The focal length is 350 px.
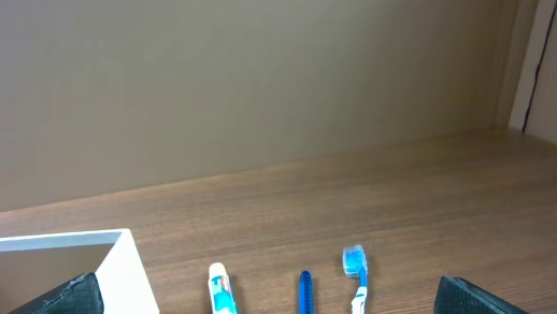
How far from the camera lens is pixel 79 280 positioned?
0.084 metres

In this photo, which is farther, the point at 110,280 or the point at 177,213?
the point at 177,213

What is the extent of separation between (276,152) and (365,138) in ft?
0.552

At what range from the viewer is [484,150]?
1.970ft

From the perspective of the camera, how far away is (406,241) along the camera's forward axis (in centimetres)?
40.2

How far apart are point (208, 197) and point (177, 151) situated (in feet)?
0.348

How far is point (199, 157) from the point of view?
0.611 metres

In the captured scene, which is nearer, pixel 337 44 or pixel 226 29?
pixel 226 29

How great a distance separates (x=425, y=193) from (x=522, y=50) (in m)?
0.372

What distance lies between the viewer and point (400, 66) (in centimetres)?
60.9

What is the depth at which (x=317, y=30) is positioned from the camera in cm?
56.0

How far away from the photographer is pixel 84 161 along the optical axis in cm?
57.7

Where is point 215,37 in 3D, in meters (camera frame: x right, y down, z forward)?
(-0.096, -0.183, 0.536)

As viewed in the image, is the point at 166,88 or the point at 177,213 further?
the point at 166,88

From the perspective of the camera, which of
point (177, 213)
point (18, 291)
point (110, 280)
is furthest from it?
point (177, 213)

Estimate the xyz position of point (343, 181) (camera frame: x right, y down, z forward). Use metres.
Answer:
(0.103, 0.039, 0.554)

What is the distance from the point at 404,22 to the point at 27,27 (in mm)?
569

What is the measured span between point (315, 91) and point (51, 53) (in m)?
0.407

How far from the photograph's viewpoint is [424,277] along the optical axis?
34.7 centimetres

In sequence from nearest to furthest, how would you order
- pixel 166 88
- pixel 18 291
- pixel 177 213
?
1. pixel 18 291
2. pixel 177 213
3. pixel 166 88

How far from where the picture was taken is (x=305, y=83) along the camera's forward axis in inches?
23.27

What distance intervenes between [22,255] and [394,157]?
53.9cm

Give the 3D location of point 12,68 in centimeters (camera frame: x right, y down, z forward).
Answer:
(-38.6, -12.9, 50.1)
